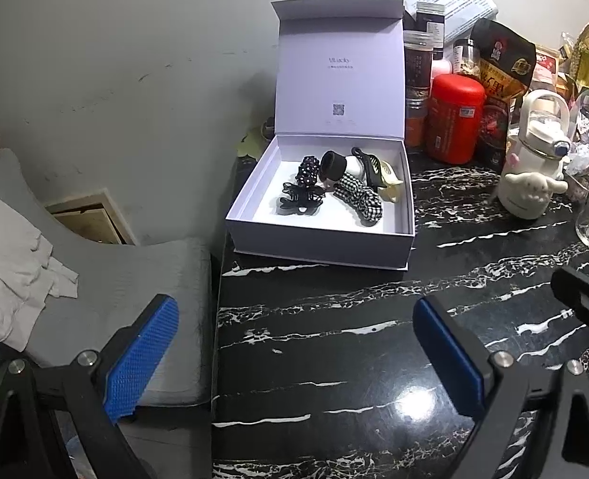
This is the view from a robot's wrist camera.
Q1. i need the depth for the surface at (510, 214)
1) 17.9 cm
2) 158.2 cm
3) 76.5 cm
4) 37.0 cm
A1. 4

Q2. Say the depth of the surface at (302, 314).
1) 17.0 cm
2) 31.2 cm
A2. 2

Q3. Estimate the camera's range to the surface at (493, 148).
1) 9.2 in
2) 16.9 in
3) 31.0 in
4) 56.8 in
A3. 2

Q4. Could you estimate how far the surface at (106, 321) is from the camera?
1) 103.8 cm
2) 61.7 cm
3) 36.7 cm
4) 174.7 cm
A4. 2

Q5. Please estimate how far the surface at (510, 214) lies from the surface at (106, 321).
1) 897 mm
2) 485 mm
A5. 1

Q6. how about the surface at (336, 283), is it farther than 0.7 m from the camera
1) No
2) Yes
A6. 1

